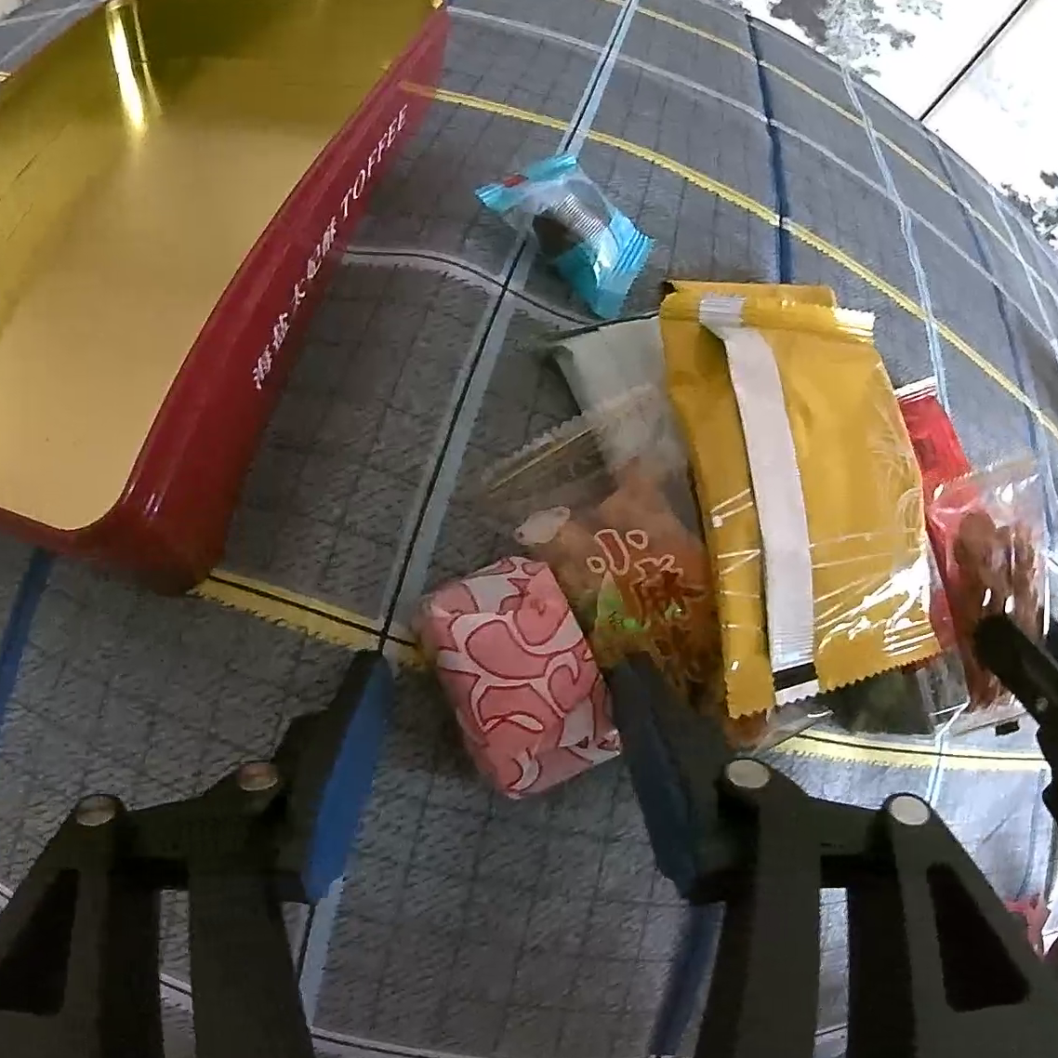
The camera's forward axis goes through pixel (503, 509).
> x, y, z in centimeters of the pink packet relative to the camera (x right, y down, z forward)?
(0.3, 3.3, 11.6)
